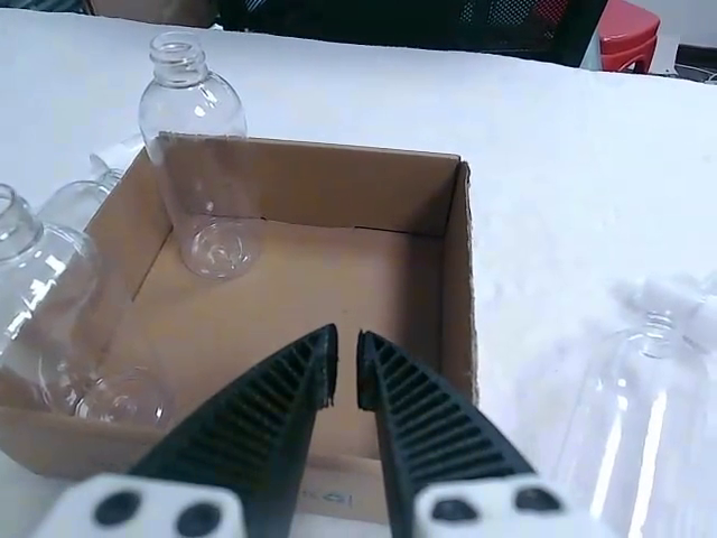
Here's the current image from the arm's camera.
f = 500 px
camera to pixel (x=340, y=463) distance pls Approx. 147 mm
Is pixel (x=276, y=93) nearer to the point the photo was taken from than pixel (x=603, y=482)? No
Which object lies further away from the lens, pixel (x=484, y=257) or pixel (x=534, y=361)? Pixel (x=484, y=257)
I need the actual distance from pixel (x=245, y=428) to pixel (x=603, y=482), not the on-screen one. Approx. 173 mm
From the camera's point of view, is pixel (x=245, y=428) more than 190 mm away? No
What depth would a depth sensor at the camera report for pixel (x=666, y=57)? Approx. 2220 mm
How far would I have to move to get from pixel (x=340, y=463) to pixel (x=276, y=93) in a straight line? Approx. 314 mm
